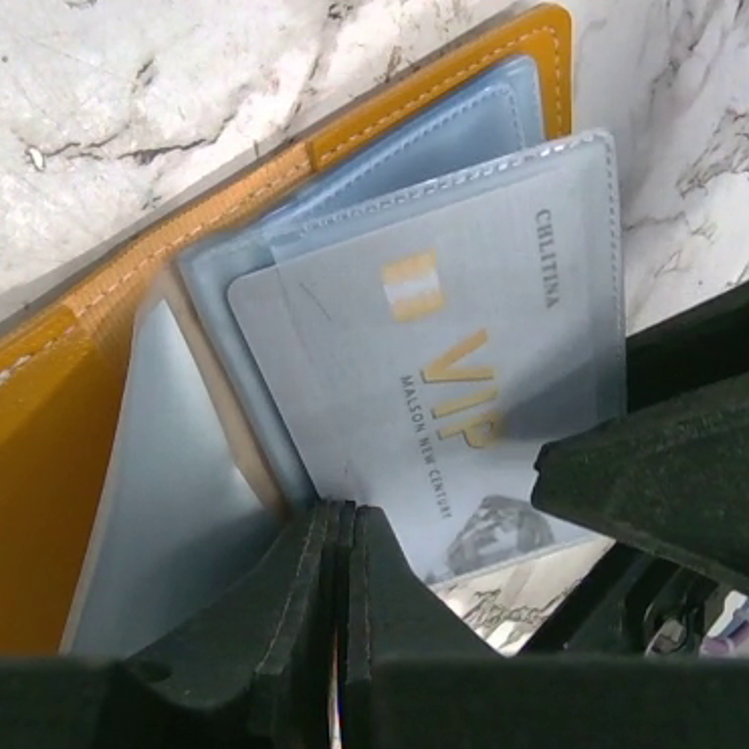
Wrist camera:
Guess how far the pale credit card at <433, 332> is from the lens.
About 127 millimeters
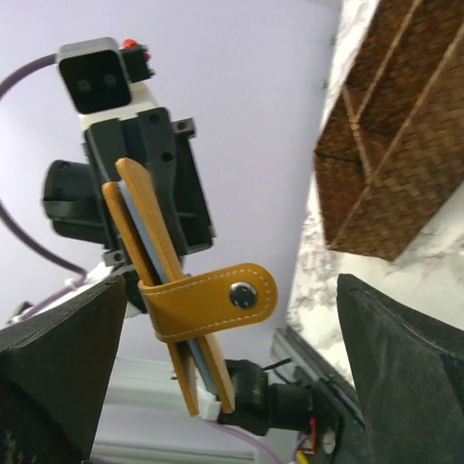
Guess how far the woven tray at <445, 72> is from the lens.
About 264 millimeters
